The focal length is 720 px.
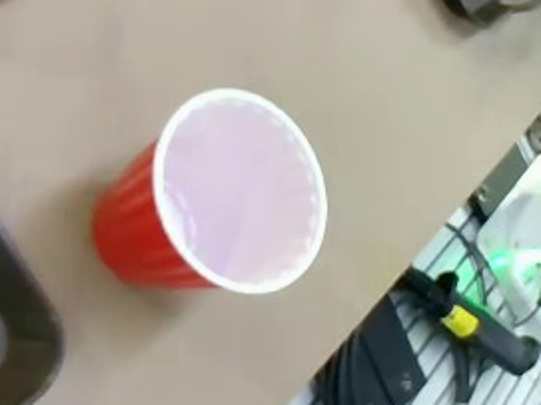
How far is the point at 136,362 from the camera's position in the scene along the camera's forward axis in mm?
396

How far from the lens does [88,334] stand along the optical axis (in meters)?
0.381

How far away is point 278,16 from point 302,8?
0.028 metres

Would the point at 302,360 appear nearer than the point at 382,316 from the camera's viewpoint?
Yes

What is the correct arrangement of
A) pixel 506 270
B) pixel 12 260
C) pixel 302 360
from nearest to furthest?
pixel 12 260 → pixel 302 360 → pixel 506 270

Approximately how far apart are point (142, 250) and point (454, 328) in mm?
499

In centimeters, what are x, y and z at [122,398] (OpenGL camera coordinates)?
(-8.3, -10.6, -38.5)

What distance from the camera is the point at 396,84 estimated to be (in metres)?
0.595

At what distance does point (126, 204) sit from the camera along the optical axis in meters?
0.347

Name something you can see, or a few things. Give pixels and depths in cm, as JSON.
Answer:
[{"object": "loose red cup", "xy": [224, 204], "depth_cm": 40.5}]

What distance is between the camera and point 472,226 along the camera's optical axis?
2.875 feet

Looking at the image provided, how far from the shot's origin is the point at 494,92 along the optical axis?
0.691m

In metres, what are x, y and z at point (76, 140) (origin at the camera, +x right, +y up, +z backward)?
(-0.110, 0.035, -0.401)

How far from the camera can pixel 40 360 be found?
342 millimetres

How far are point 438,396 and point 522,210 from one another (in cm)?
28.8

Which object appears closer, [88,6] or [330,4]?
[88,6]

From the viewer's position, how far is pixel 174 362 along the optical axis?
1.346 ft

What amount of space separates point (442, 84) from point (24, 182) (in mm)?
400
